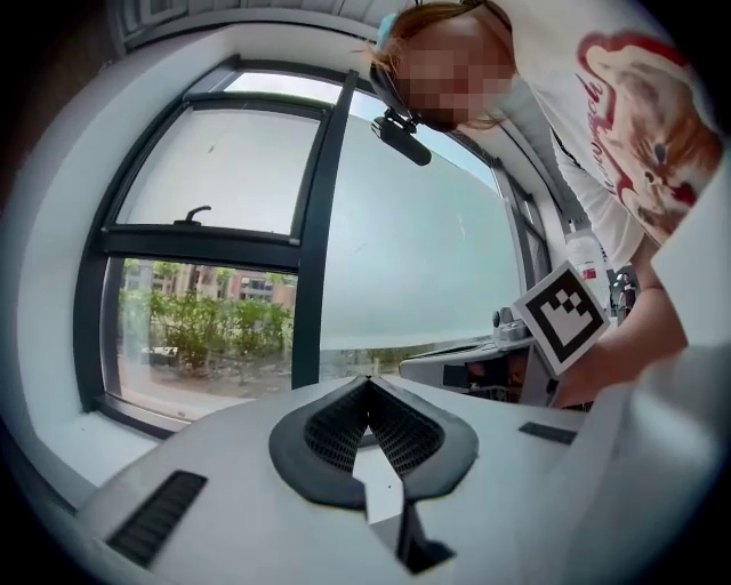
Relative to the camera, the point at (375,218) is deeper than the point at (239,313) by 21.5 centimetres.
Relative to the camera, the point at (504,301) is deeper than the point at (408,273) by 33.2 centimetres.
Relative to the camera, the point at (517,201) is deeper than the point at (219,275) by 85.8 centimetres.
By my estimate, the point at (503,239) is 119.0 centimetres from the camera.
